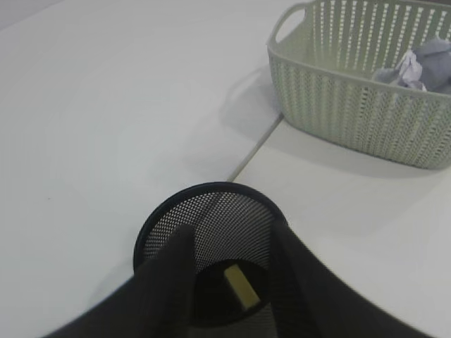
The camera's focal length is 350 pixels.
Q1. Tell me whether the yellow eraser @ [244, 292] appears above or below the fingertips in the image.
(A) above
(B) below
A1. B

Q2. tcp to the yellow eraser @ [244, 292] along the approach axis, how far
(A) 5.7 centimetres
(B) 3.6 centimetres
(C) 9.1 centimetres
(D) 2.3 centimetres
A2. C

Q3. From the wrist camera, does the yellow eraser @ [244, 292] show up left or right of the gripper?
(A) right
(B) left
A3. A

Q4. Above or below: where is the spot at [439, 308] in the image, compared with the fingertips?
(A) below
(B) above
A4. A

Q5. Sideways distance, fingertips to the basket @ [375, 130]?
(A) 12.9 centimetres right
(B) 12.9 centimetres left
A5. A

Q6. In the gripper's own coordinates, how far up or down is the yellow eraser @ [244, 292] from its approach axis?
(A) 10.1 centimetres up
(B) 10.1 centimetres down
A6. B

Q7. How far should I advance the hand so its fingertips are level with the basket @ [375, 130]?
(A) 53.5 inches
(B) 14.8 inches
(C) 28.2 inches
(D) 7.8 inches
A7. D

